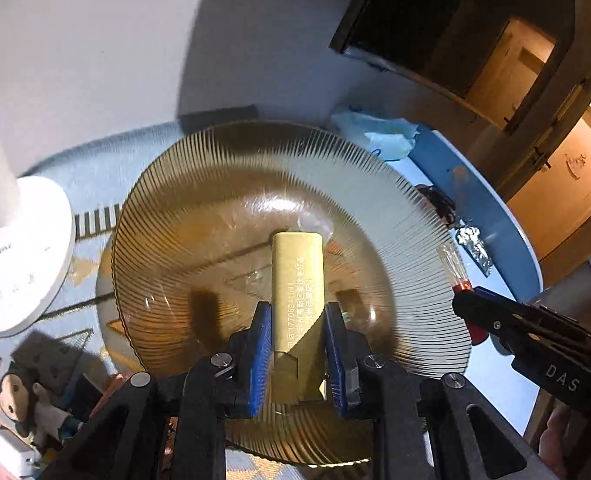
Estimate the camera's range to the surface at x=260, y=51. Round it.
24 cm
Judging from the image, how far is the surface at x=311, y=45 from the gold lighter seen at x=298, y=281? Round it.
29 cm
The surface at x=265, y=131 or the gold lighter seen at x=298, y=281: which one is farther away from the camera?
The surface at x=265, y=131
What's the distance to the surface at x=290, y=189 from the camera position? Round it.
27 cm
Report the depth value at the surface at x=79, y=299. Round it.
15 cm
